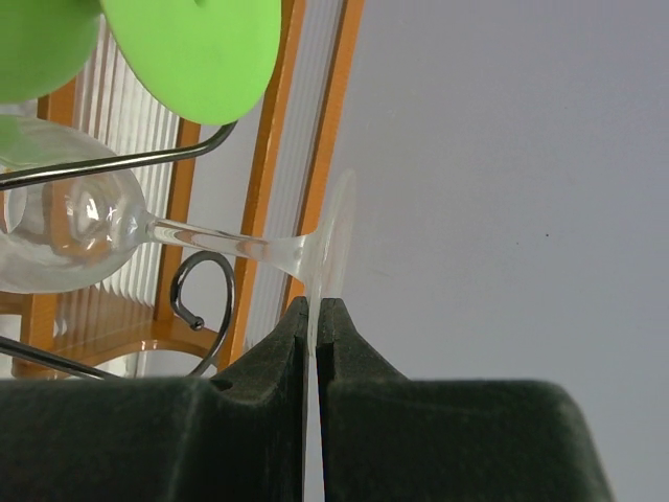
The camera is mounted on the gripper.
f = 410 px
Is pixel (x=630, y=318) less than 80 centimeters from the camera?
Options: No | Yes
Yes
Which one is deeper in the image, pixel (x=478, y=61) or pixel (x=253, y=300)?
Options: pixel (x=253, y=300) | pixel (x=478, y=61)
pixel (x=478, y=61)
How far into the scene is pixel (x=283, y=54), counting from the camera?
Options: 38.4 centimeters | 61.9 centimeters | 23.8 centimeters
23.8 centimeters
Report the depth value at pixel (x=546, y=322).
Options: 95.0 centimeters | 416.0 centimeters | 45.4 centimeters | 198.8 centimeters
45.4 centimeters
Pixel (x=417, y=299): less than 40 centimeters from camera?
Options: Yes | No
No
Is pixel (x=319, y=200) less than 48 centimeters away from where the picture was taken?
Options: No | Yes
Yes
